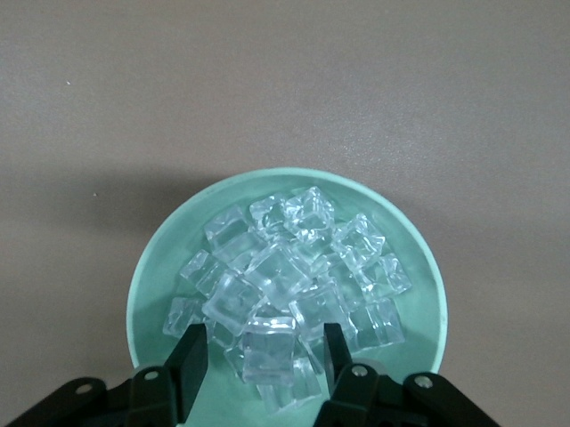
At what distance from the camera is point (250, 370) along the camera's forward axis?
16.6cm

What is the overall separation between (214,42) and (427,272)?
15.6 cm

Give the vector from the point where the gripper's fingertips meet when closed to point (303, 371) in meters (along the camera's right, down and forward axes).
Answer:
(0.019, 0.020, 0.010)

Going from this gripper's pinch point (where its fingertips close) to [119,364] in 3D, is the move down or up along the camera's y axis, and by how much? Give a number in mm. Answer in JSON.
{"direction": "down", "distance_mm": 28}

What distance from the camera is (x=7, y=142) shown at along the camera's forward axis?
0.612ft

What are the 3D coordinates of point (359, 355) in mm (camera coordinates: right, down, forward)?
(36, 70, 170)

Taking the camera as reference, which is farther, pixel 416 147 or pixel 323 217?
pixel 416 147

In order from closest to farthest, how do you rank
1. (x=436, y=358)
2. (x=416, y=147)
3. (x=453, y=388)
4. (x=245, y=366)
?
(x=453, y=388)
(x=436, y=358)
(x=245, y=366)
(x=416, y=147)

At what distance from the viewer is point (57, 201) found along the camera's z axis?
0.19m

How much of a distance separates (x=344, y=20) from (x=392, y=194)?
0.10 metres

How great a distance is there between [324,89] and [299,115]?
0.02m

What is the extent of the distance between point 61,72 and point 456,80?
0.694ft

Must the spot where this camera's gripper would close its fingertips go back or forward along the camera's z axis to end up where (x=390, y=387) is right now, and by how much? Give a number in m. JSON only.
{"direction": "back", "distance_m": 0.052}

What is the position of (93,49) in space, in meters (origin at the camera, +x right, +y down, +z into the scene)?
(-0.102, -0.088, 0.181)

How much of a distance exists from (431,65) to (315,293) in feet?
0.44

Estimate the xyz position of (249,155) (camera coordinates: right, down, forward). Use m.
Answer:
(-0.020, -0.032, 0.188)

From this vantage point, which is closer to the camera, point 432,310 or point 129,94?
point 432,310

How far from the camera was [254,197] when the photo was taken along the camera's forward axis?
0.523ft

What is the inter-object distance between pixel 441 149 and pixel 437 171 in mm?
12

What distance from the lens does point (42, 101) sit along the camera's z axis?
0.18 m

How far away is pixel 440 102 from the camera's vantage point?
0.605 feet

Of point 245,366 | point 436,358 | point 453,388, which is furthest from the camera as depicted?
point 245,366

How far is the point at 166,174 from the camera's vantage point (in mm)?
189

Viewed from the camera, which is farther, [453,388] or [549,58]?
[549,58]

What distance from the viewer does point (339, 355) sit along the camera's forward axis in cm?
12.7

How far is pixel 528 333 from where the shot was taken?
7.85 inches

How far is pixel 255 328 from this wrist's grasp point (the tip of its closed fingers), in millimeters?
7
